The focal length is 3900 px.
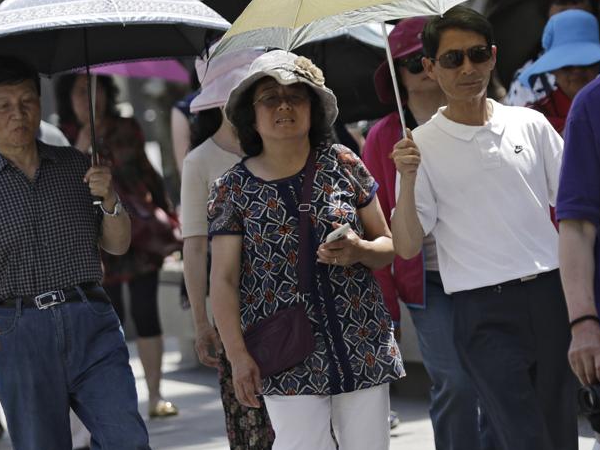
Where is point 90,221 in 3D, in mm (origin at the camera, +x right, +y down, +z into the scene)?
(-739, -12, 13769)

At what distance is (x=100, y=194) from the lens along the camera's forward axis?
44.8 feet

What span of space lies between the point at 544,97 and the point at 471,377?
4573mm

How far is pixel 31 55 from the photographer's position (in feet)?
48.0

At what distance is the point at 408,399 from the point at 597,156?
13799 millimetres

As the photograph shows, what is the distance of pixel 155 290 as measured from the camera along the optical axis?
78.0 feet

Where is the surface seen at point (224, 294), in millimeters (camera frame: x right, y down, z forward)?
(-239, 220, 12330)

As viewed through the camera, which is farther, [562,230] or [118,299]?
[118,299]

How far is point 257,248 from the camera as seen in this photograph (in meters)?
12.4

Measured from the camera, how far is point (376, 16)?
12.2 metres

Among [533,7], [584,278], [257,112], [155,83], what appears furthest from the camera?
[155,83]

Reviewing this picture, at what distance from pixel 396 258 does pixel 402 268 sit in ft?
0.61

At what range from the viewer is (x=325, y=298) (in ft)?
40.6

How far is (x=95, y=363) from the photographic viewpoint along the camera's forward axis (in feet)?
44.6

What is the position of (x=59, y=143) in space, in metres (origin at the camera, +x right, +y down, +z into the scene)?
(-1.25, -0.42, 20.26)

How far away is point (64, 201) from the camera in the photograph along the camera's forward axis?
13.7 meters

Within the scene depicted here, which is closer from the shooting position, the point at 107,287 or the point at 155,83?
the point at 107,287

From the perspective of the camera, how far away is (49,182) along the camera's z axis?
44.9 feet

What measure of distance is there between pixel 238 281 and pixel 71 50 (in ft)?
8.61

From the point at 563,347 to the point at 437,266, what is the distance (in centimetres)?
193

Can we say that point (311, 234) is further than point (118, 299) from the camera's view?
No

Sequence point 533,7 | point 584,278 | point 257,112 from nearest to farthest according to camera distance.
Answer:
point 584,278 < point 257,112 < point 533,7

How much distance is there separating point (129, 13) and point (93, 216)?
850 millimetres
